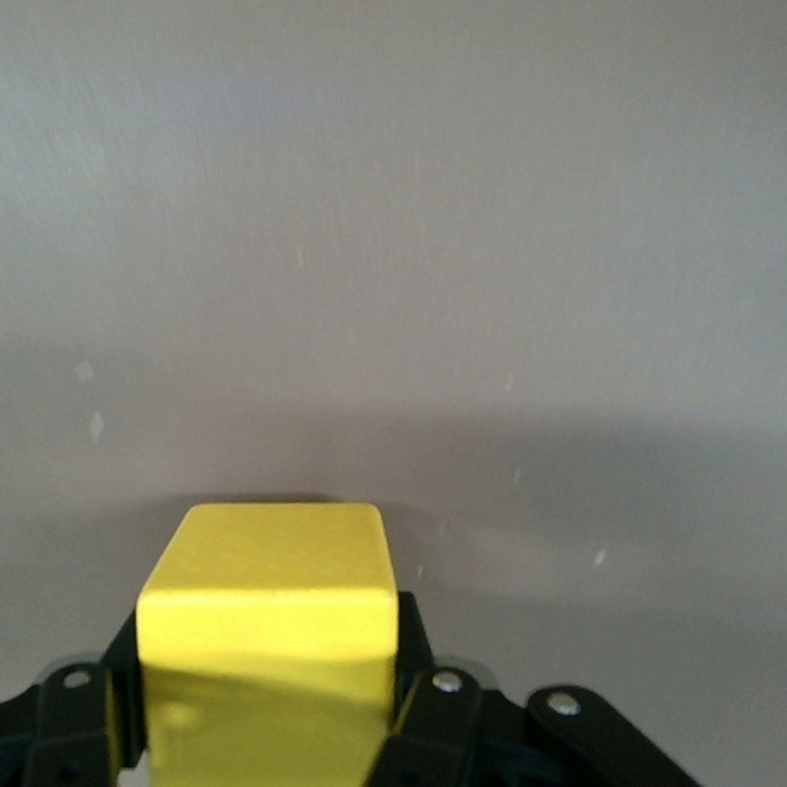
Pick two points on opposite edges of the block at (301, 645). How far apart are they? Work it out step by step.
Real size ≈ 5.0 cm
Edges: (136, 645), (397, 645)
Size in pixels = 397 − 136 = 261 px
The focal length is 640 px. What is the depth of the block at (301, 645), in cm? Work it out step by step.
Distance = focal length × real size ÷ size in pixels = 640 × 5.0 ÷ 261 = 12.3 cm
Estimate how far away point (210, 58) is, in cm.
16.2
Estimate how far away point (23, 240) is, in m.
0.168
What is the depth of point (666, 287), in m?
0.170
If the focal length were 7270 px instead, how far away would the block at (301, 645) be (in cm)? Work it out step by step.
Distance = focal length × real size ÷ size in pixels = 7270 × 5.0 ÷ 261 = 139.3 cm
